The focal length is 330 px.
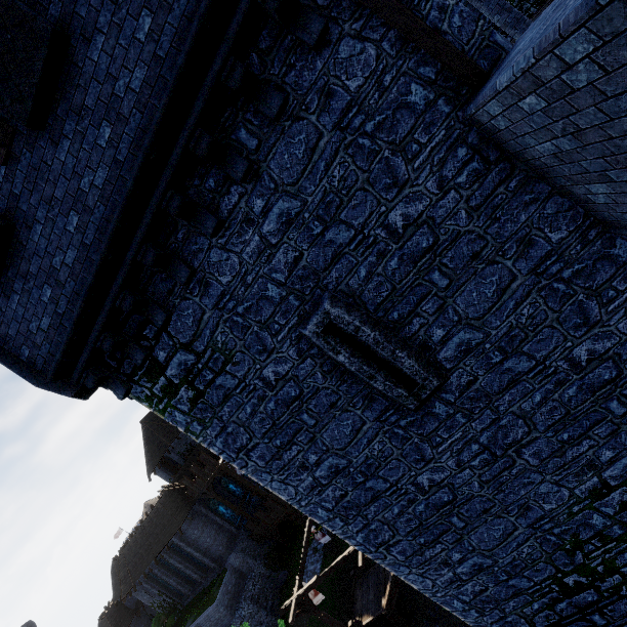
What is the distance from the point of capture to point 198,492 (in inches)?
1328

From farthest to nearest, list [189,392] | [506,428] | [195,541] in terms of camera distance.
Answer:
[195,541] → [189,392] → [506,428]

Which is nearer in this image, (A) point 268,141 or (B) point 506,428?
(A) point 268,141

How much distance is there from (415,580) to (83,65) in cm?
1107

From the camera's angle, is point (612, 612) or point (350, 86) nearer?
point (350, 86)

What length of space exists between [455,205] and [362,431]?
13.9 feet

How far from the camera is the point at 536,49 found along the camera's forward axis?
247 centimetres

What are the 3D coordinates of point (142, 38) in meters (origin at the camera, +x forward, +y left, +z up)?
(4.23, 2.24, 3.61)

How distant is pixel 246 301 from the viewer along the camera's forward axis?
5.73m

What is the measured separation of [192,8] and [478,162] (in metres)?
4.21

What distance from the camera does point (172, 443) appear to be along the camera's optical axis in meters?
42.3

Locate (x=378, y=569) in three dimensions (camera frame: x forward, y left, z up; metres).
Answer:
(22.40, -4.38, -17.20)

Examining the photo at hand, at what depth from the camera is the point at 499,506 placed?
628 centimetres

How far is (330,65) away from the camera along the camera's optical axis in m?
4.41

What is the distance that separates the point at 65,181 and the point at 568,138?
6623mm

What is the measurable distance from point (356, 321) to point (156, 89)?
4351mm

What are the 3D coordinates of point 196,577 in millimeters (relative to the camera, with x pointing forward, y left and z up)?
(34522, 12233, -27490)

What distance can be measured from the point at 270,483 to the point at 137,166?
641 centimetres

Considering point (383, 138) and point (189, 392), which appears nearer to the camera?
point (383, 138)

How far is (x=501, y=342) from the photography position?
17.3 feet

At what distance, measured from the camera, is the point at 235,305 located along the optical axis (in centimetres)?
579

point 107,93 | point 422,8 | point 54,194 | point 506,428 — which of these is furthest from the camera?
point 506,428

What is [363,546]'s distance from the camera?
7.22 m
